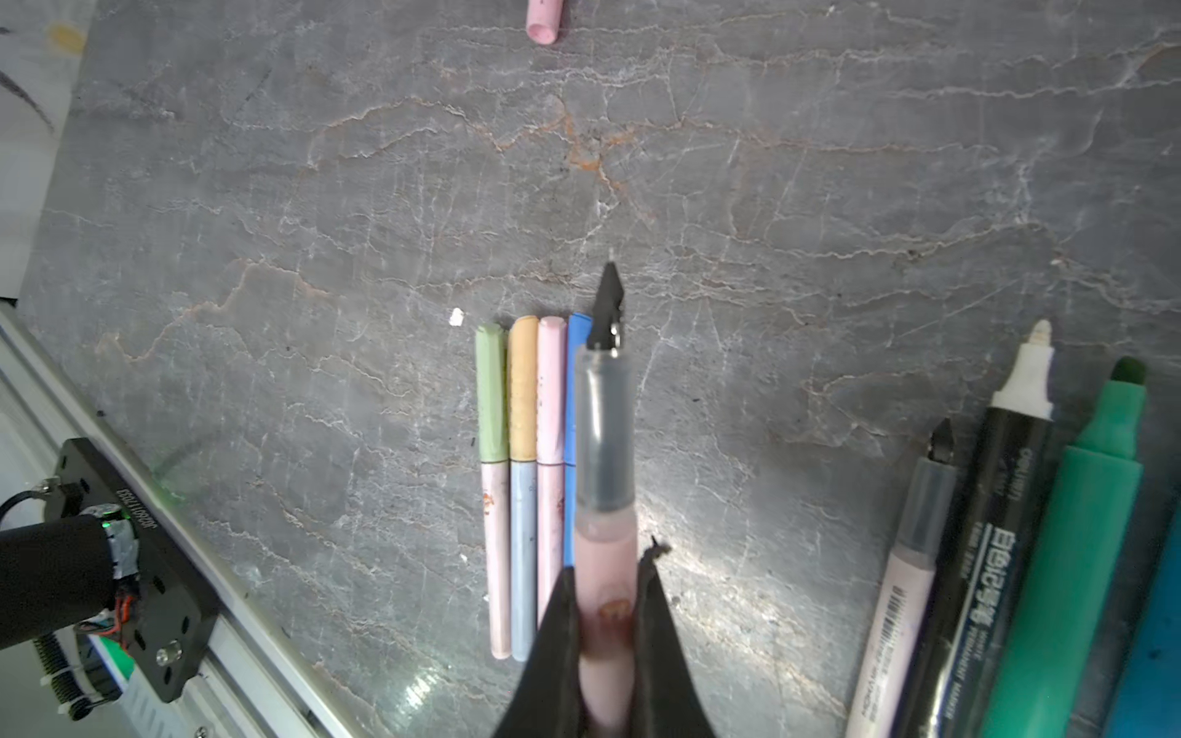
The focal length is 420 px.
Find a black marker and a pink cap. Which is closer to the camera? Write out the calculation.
Black marker: at (978, 582), depth ≈ 12.0 cm
Pink cap: at (551, 331), depth ≈ 17.2 cm
Comparison: 12.0 < 17.2
Closer to the camera: black marker
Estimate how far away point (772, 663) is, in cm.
15.1
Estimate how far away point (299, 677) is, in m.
0.23
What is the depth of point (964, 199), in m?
0.14
